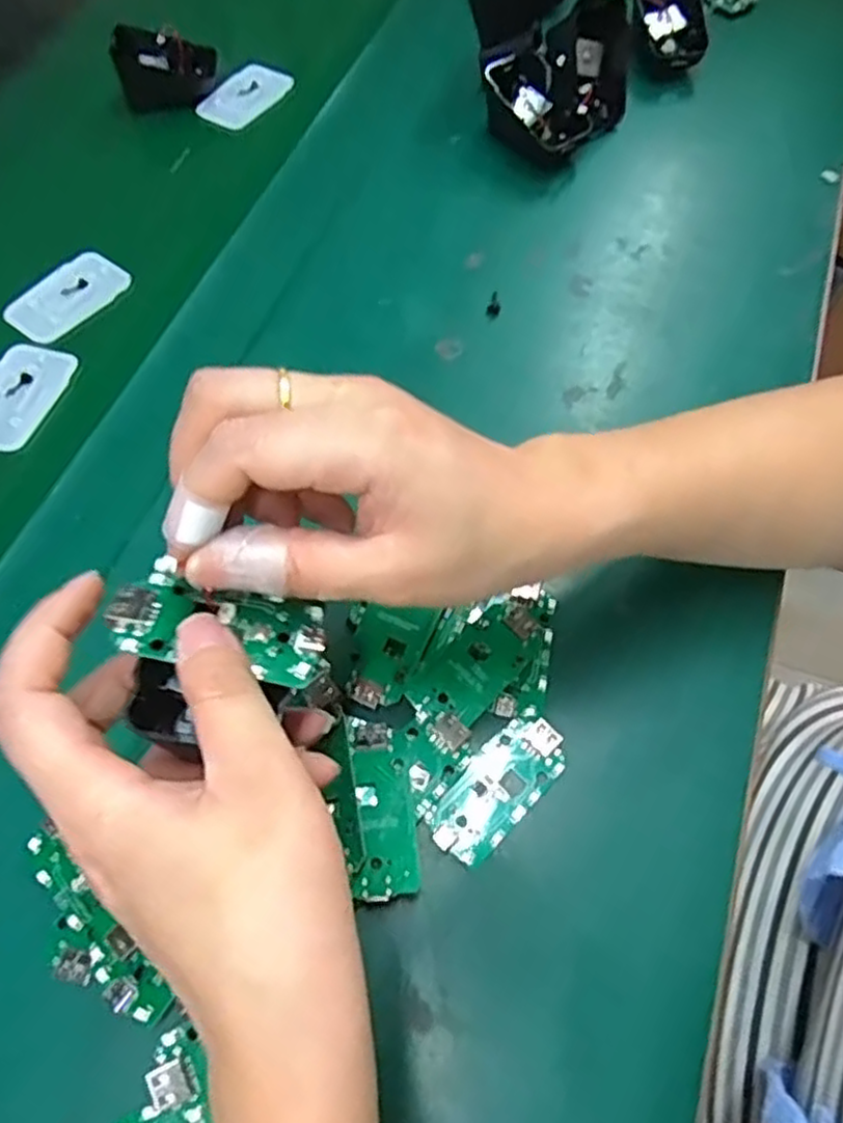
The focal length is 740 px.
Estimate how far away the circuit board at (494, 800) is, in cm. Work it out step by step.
Edges: (551, 726), (440, 851)
True size ≈ 6.7 cm
Size in the image = √((551 - 440)² + (851 - 726)²) = 167 px
Depth = focal length · true size / size in the image = 740 · 6.7 / 167 = 29.7 cm
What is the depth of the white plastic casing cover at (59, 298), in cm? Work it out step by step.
Edges: (19, 333), (116, 264)
True size ≈ 7.1 cm
Size in the image = √((116 - 19)² + (333 - 264)²) = 119 px
Depth = focal length · true size / size in the image = 740 · 7.1 / 119 = 44.2 cm
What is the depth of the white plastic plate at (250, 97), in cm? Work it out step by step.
Edges: (210, 124), (278, 70)
True size ≈ 6.3 cm
Size in the image = √((278 - 210)² + (124 - 70)²) = 87 px
Depth = focal length · true size / size in the image = 740 · 6.3 / 87 = 53.6 cm
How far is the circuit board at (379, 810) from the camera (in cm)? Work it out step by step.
Edges: (379, 722), (386, 903)
True size ≈ 6.9 cm
Size in the image = √((386 - 379)² + (903 - 722)²) = 181 px
Depth = focal length · true size / size in the image = 740 · 6.9 / 181 = 28.2 cm
